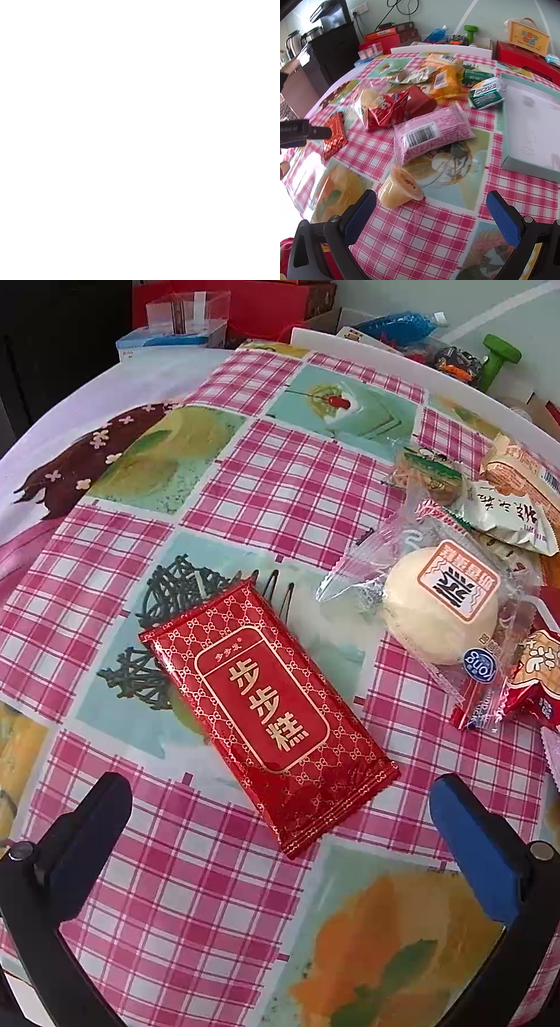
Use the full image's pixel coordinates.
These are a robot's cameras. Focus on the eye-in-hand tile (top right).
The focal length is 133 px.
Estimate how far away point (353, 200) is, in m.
0.147
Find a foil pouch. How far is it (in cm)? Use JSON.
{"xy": [487, 94], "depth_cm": 17.6}
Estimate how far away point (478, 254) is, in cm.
10.3
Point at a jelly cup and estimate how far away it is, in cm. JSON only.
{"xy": [398, 189], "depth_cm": 12.0}
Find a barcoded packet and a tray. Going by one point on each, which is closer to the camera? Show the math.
Barcoded packet: at (431, 133), depth ≈ 15.3 cm
Tray: at (535, 170), depth ≈ 12.1 cm
Compare the depths: 12.1 < 15.3
Closer to the camera: tray
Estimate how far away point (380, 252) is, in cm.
11.2
